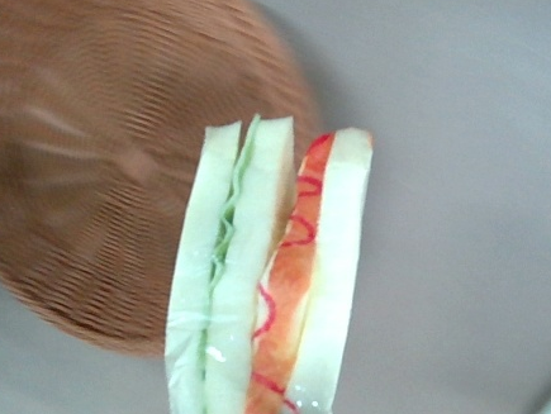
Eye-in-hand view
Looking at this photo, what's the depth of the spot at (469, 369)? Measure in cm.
38.8
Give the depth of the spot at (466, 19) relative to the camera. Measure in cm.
32.6
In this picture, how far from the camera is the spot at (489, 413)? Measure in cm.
39.3
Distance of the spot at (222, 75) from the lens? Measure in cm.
35.9
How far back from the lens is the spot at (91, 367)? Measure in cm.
48.1
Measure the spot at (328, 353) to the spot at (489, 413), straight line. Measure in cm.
36.1
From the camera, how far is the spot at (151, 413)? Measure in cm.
48.0
